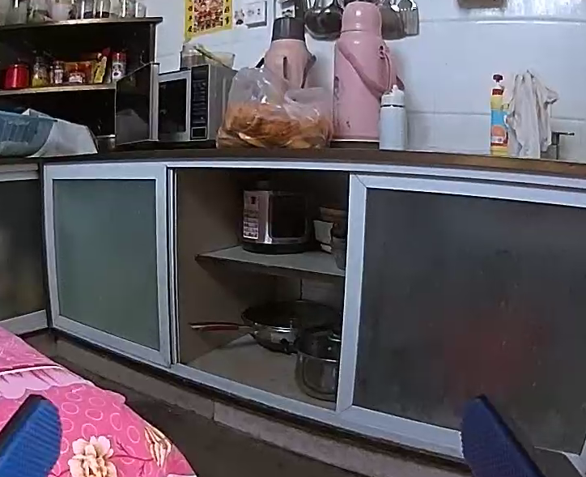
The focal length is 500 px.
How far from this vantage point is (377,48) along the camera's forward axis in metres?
1.27

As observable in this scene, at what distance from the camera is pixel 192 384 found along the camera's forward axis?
1324 millimetres

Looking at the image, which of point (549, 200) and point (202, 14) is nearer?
point (549, 200)

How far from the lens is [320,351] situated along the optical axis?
1.29 meters

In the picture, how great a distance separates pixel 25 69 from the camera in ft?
6.26

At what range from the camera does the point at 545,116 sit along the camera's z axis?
3.482 ft

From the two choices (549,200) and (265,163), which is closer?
(549,200)

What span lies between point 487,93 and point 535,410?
2.984 feet

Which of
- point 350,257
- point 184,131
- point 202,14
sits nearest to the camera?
point 350,257

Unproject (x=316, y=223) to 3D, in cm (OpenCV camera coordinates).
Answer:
(6.9, -4.6, 149.5)

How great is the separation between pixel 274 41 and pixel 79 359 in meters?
1.26

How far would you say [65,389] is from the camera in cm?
38.0

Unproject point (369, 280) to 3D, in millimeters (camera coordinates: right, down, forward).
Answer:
(160, 87, 1028)

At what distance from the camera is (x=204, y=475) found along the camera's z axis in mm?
1065

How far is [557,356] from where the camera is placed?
84.1 centimetres

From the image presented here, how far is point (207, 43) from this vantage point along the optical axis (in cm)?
185.0

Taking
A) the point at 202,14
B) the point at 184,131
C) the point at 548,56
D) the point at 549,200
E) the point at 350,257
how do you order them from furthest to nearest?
the point at 202,14, the point at 184,131, the point at 548,56, the point at 350,257, the point at 549,200

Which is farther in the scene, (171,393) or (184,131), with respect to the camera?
(184,131)

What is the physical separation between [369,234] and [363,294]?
0.13m

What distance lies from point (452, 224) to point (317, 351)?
0.54 m

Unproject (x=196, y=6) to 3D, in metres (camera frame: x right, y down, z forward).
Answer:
(-0.383, -0.949, 1.854)

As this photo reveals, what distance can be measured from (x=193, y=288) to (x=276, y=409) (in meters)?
0.42

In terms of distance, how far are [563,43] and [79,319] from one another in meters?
1.77
